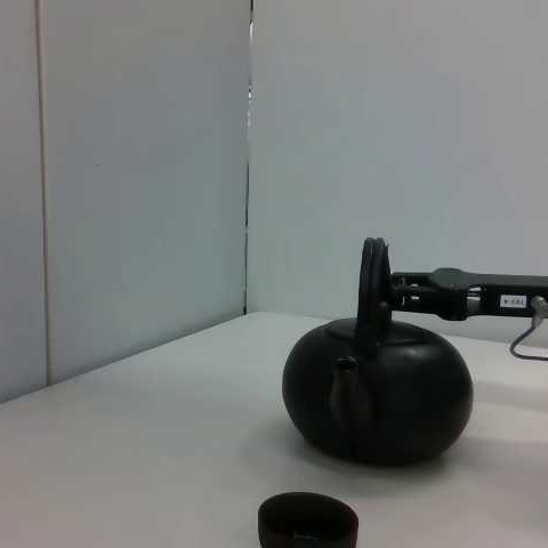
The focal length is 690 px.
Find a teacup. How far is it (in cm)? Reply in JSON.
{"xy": [308, 526], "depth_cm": 37.9}
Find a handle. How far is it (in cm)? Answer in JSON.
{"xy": [373, 280], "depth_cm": 47.7}
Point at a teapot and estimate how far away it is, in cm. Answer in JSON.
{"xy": [377, 392], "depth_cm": 46.1}
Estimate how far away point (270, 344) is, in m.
0.82
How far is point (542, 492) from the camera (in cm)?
44.9
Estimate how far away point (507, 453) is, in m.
0.51
